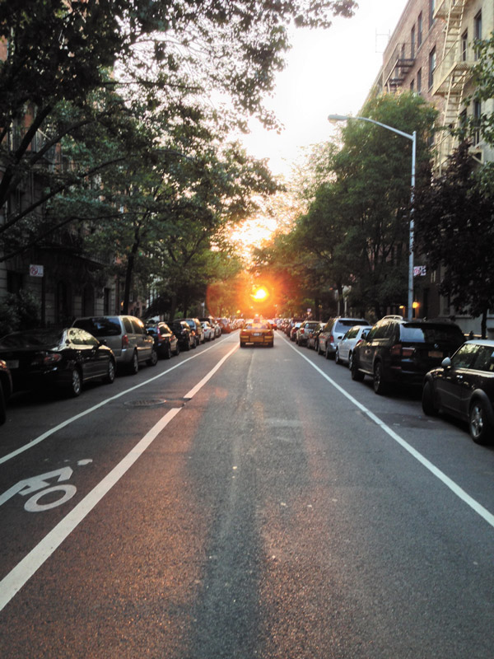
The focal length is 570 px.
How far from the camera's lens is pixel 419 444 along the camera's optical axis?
7680 mm

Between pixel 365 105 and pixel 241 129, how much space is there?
16935 millimetres

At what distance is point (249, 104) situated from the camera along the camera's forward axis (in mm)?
12102

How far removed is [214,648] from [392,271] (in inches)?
978

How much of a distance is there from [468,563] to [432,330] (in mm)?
9180

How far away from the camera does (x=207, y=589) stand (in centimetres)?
344

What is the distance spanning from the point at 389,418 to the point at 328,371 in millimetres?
8738

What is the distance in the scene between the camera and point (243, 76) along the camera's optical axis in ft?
38.7

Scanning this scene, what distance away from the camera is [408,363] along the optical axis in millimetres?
12258

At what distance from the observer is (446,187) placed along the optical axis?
1332cm

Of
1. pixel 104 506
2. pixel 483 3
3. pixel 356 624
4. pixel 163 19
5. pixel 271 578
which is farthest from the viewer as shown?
pixel 483 3

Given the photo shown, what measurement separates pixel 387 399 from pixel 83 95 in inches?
328

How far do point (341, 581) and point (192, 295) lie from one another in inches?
1706

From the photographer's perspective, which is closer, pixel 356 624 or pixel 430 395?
pixel 356 624

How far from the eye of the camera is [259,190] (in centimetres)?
1608

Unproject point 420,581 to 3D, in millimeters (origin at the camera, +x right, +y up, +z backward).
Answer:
(1094, -1592, -3578)

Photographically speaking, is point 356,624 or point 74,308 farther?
point 74,308

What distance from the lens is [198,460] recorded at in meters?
6.54

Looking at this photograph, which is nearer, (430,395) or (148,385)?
(430,395)

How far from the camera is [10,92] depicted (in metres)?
9.02

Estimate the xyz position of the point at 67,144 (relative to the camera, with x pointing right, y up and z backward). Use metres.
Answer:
(-6.65, 6.83, -20.95)

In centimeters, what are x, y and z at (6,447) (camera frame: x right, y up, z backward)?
(-310, -152, -730)

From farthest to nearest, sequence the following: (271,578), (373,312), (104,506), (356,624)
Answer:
(373,312), (104,506), (271,578), (356,624)
